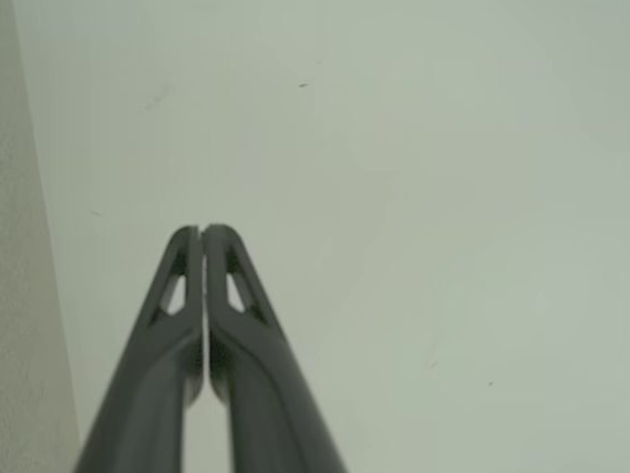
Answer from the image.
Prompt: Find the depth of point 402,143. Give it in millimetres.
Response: 659 millimetres

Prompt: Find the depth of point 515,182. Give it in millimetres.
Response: 713 millimetres

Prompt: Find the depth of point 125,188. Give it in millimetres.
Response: 638 millimetres

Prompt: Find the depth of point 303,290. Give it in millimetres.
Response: 779 millimetres

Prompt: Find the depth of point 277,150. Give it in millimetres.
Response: 637 millimetres

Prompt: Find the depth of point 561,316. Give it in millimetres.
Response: 790 millimetres

